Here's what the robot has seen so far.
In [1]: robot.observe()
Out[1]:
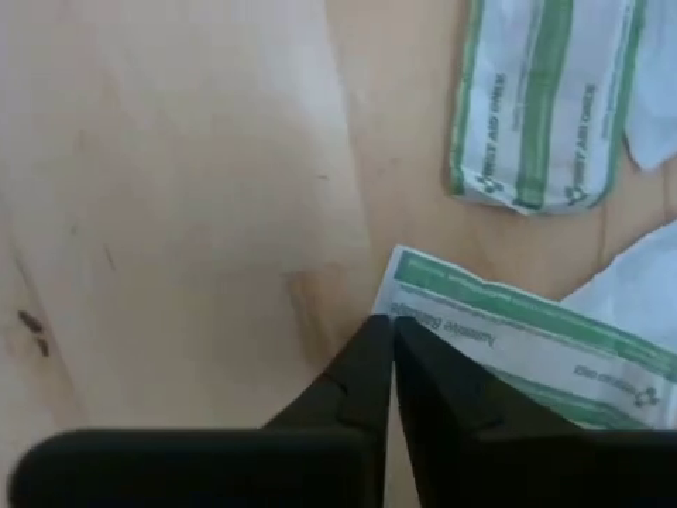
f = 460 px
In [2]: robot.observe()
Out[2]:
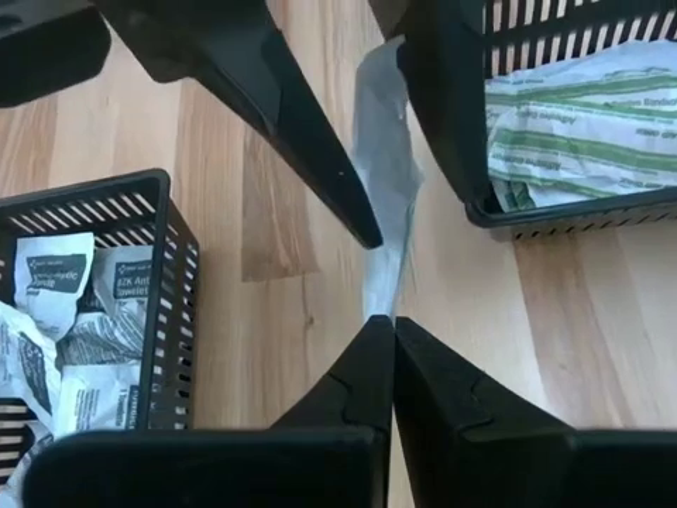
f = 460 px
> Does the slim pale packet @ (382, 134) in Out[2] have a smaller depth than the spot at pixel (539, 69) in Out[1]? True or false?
false
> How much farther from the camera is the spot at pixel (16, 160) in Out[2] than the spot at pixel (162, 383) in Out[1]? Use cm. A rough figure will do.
21 cm
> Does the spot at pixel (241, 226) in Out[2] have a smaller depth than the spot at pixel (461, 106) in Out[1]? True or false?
false
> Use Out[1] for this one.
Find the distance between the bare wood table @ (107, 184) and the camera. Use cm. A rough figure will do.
approximately 8 cm
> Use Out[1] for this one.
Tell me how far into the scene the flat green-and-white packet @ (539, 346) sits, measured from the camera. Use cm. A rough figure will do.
approximately 10 cm
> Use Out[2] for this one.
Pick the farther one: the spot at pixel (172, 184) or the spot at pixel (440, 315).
the spot at pixel (172, 184)
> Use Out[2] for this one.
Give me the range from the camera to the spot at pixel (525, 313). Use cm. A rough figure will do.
approximately 19 cm
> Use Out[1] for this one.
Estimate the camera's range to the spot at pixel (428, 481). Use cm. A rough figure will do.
approximately 8 cm
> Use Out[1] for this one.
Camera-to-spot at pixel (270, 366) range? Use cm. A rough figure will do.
approximately 9 cm
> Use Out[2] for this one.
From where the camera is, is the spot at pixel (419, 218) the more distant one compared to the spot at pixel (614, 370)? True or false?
true
